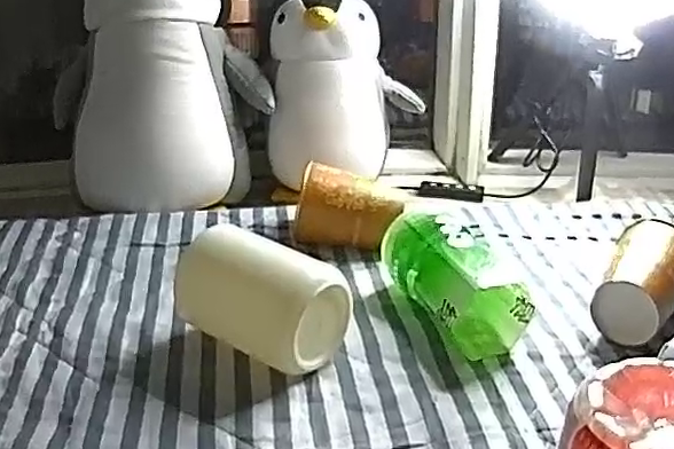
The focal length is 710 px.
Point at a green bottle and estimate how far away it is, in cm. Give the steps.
Position in the image: (441, 260)
Endpoints: (424, 312), (494, 244)
Size in the image = sqrt((494 - 424)^2 + (312 - 244)^2) = 98 px
Real size ≈ 6.9 cm
Depth = focal length * real size / size in the image = 710 * 6.9 / 98 = 50.0 cm
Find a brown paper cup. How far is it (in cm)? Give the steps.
Position in the image: (346, 209)
Endpoints: (339, 245), (360, 176)
Size in the image = sqrt((360 - 339)^2 + (245 - 176)^2) = 72 px
Real size ≈ 6.0 cm
Depth = focal length * real size / size in the image = 710 * 6.0 / 72 = 59.2 cm
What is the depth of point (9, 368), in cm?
45.2
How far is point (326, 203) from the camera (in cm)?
57.7
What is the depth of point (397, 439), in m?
0.399
